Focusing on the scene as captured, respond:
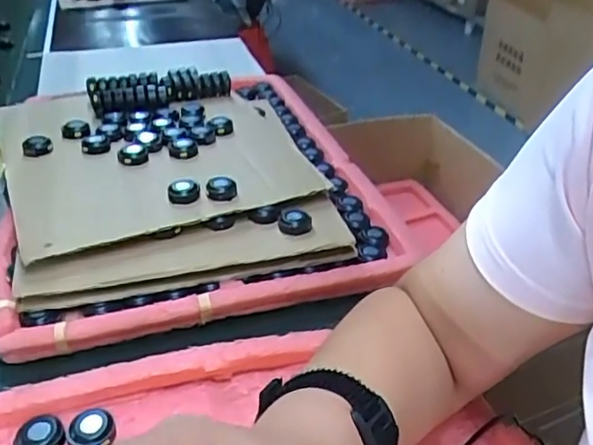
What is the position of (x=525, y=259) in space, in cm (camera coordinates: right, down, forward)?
(12.0, 2.0, 30.6)

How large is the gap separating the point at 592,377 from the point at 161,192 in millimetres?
424

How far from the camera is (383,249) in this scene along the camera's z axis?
0.585m

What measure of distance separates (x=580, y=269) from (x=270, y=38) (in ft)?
6.946

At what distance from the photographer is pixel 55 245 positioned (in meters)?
0.498

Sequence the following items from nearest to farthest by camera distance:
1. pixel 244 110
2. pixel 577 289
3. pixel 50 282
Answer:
pixel 577 289
pixel 50 282
pixel 244 110

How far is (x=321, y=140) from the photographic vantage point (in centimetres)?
76.4

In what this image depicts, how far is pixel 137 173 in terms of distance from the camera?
0.617 m

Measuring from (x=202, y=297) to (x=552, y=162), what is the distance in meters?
0.307

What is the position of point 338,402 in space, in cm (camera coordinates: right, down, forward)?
(2.0, 8.5, 27.6)

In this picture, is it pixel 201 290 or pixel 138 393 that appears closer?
pixel 138 393

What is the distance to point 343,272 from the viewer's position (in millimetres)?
539

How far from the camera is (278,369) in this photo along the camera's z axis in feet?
1.472

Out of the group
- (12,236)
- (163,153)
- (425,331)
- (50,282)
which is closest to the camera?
(425,331)

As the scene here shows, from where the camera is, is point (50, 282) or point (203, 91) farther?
point (203, 91)

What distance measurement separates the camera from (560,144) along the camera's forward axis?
11.20 inches

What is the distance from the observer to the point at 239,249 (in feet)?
1.754

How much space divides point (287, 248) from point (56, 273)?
0.199 meters

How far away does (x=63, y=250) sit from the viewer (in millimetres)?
497

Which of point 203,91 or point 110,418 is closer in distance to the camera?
point 110,418

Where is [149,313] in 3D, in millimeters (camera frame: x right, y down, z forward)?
(-121, 75, 481)

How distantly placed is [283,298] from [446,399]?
18.0cm

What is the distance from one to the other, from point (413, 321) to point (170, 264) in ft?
0.743
